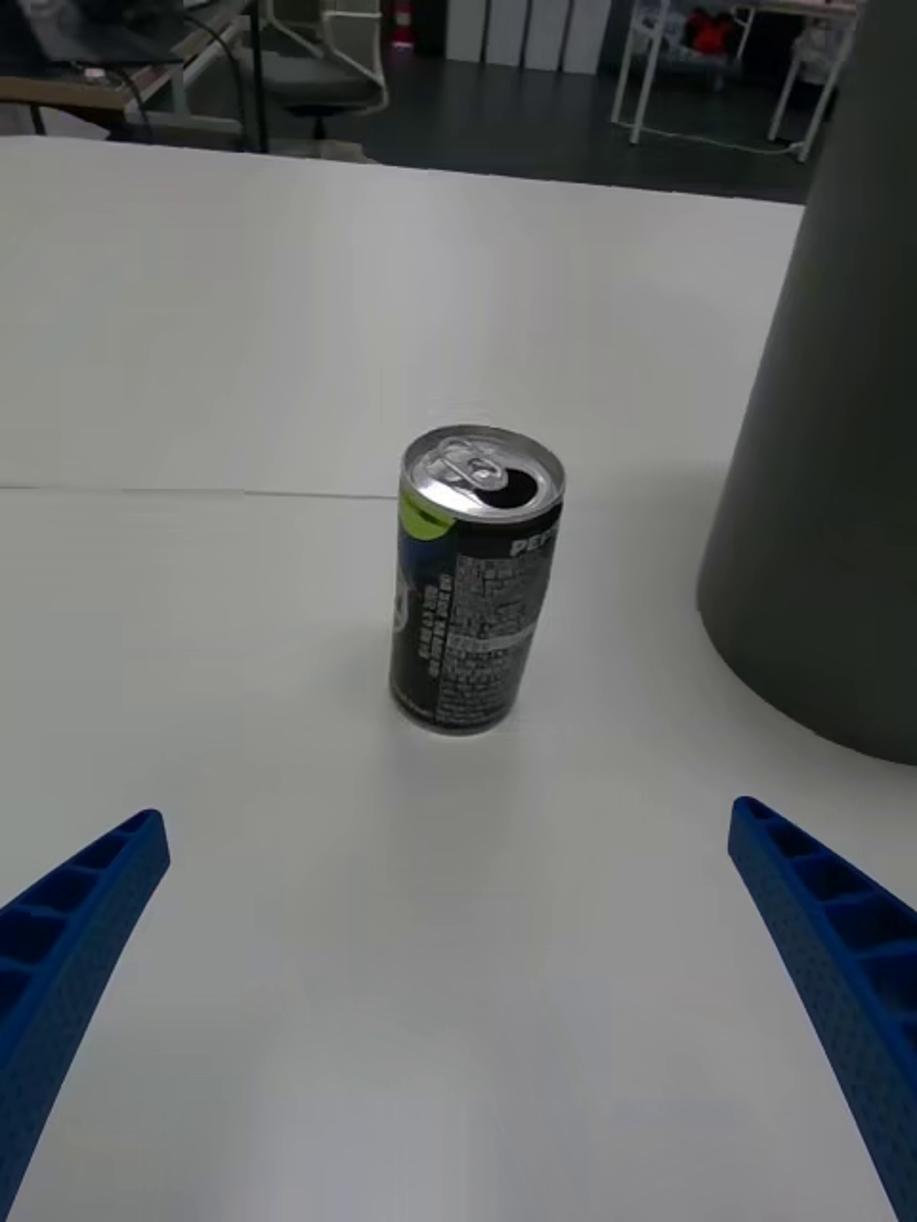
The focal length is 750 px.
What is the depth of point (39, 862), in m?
0.238
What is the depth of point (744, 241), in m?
0.740
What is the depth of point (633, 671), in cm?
32.3
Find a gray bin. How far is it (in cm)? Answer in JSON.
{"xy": [833, 438], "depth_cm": 24.7}
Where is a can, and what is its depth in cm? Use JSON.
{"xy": [476, 579], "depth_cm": 23.3}
